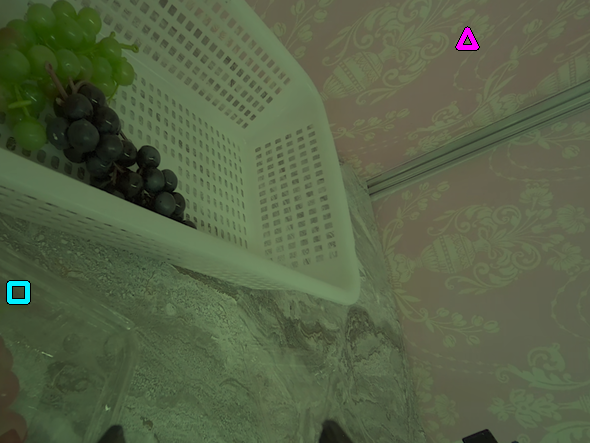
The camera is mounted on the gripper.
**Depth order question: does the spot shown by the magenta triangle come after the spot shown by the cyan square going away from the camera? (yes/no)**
Yes.

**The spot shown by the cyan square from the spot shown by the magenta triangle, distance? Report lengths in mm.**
693 mm.

